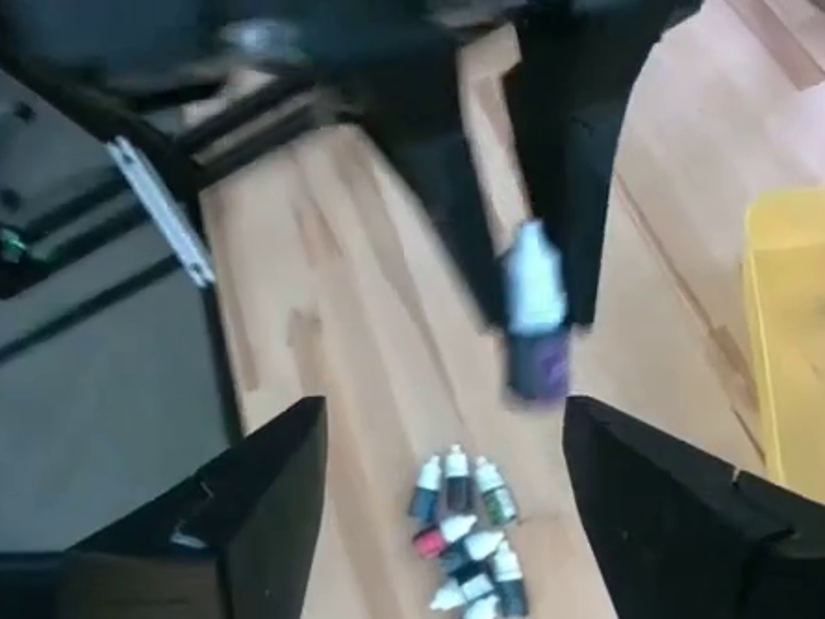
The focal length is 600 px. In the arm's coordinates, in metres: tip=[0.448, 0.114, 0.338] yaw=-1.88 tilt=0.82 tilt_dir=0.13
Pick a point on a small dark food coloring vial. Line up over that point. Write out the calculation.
Small dark food coloring vial: pixel (423, 506)
Spot straight below the gripper: (628, 517)
Gap right in the image ~ -0.138 m
Gap up in the image ~ 0.008 m
Image right, in the arm's axes = (cos(yaw), sin(yaw)) = (cos(-1.88), sin(-1.88)) = (-0.304, -0.953)
Image up, in the arm's axes = (-sin(yaw), cos(yaw)) = (0.953, -0.304)
Move = gap right * image right + gap up * image up = -0.138 * (-0.304, -0.953) + 0.008 * (0.953, -0.304) = (0.050, 0.129) m
Goal = tip + move = (0.448, 0.114) + (0.050, 0.129) = (0.498, 0.243) m
Length of the move = sqrt(0.050**2 + 0.129**2) = 0.138 m
Lined up before the move (within 0.02 m)? 0.138 >= 0.02, so no
